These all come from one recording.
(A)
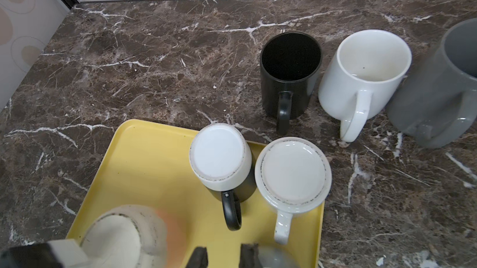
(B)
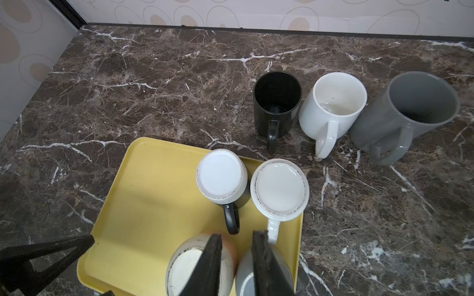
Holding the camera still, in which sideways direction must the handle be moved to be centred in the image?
Left.
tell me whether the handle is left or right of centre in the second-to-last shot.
Right.
